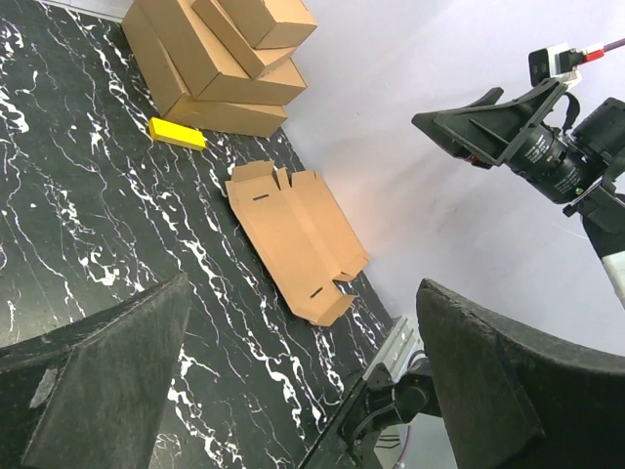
In camera coordinates, the surface at x=431, y=31 has a depth of 729 mm.
In camera coordinates, the surface at x=44, y=298 has a depth of 355 mm.
In camera coordinates, the surface at x=316, y=444 has a depth of 528 mm.
In camera coordinates, the surface at x=158, y=166 has a depth of 535 mm.
In camera coordinates, the surface at x=62, y=44 has a depth of 501 mm.
In camera coordinates, the surface at x=136, y=345 has a depth of 103 mm.
Seen from the camera, the surface at x=194, y=407 lies at a depth of 418 mm.
Taking depth into account, the surface at x=431, y=31 and the surface at x=44, y=298 are 762 mm apart.
